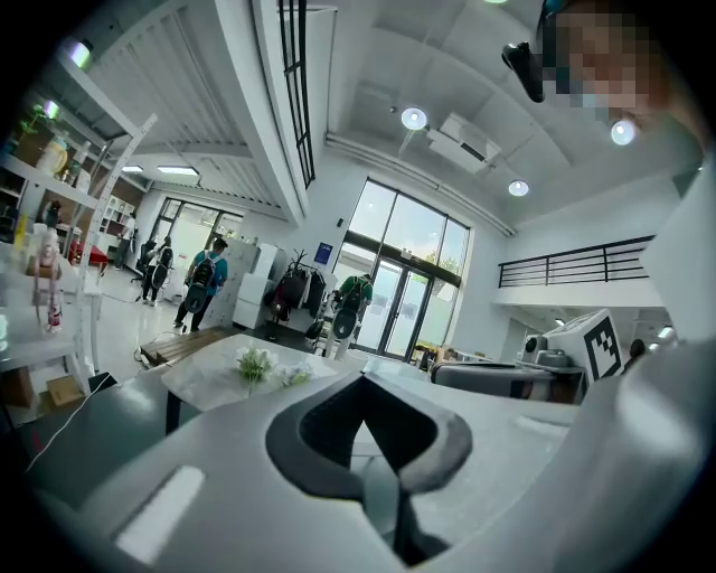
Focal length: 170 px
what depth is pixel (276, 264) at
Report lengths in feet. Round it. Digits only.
11

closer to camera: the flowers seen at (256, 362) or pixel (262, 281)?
flowers seen at (256, 362)

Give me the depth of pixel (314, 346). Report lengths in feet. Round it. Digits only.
10

